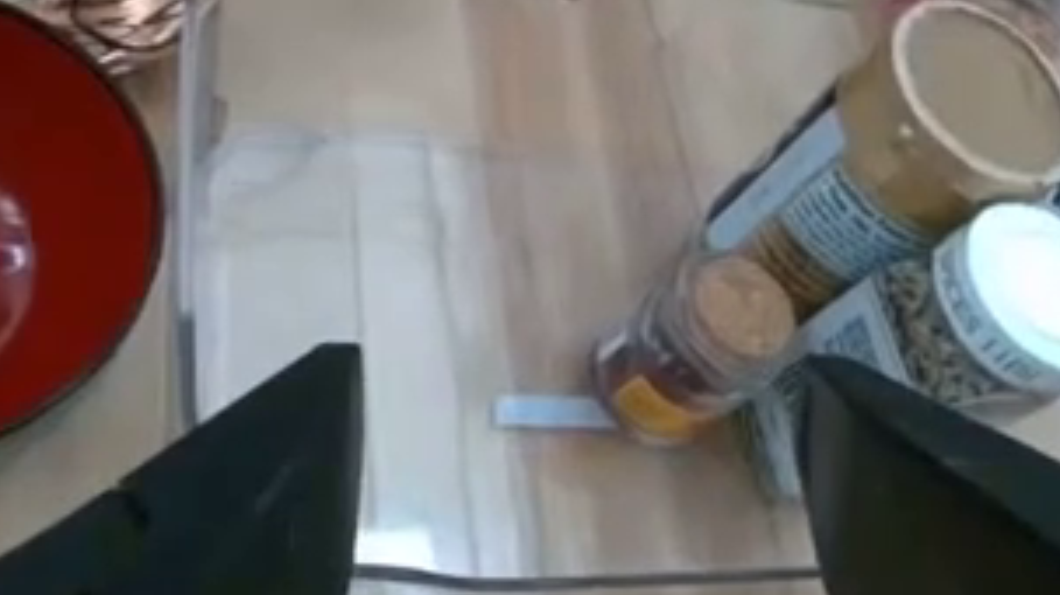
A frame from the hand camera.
Operator: To place the white lid at (x=1026, y=264) at the small cork-topped jar at (x=694, y=355), would a person move it down or up in the picture?
Robot: down
Operator: in the frame, does the small cork-topped jar at (x=694, y=355) sit left or right of the white lid at (x=1026, y=264)?
Robot: left
Operator: Would the small cork-topped jar at (x=694, y=355) turn out too wide for fingers spreading to 91 millimeters?
Robot: no
